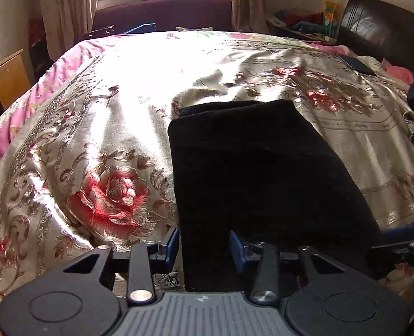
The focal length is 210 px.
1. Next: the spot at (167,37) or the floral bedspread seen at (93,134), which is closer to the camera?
The floral bedspread seen at (93,134).
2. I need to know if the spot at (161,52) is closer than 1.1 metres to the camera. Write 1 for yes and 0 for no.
1
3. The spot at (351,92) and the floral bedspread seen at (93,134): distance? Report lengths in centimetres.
Roughly 64.6 centimetres.
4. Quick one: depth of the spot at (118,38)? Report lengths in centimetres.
Roughly 95.4 centimetres.
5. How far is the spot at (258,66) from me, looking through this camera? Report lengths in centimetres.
Roughly 55.2 centimetres.
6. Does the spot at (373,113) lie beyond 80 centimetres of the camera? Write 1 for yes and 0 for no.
0
